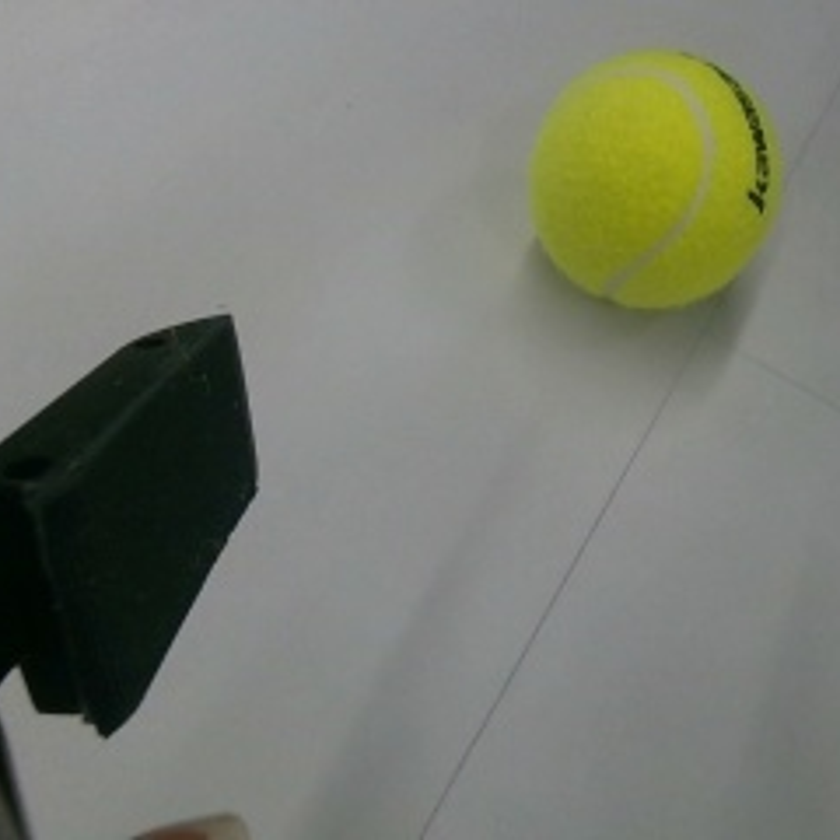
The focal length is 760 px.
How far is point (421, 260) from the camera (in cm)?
22.6
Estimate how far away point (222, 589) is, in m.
0.175
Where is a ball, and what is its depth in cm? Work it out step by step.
Pixel: (656, 173)
Opposite edges: (654, 50), (654, 309)
Span in the image = 309 − 50 = 259 px
True span ≈ 6.4 cm
Distance = focal length × true span / span in the image = 760 × 6.4 / 259 = 18.8 cm
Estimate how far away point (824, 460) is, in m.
0.215
